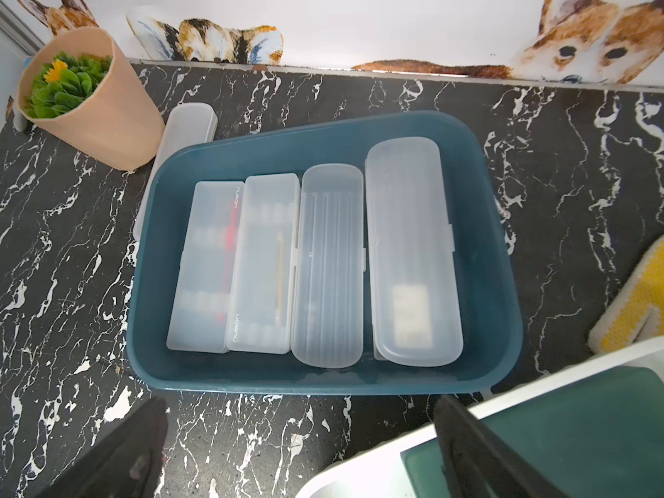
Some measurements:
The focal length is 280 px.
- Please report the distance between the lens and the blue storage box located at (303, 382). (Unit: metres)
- 0.239 m.
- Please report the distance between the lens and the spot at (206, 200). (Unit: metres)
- 0.336 m.
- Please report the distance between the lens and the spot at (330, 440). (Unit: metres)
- 0.278 m.
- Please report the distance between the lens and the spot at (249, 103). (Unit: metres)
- 0.415 m.
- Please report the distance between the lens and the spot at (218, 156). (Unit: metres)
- 0.320 m.
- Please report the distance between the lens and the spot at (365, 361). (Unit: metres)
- 0.281 m.
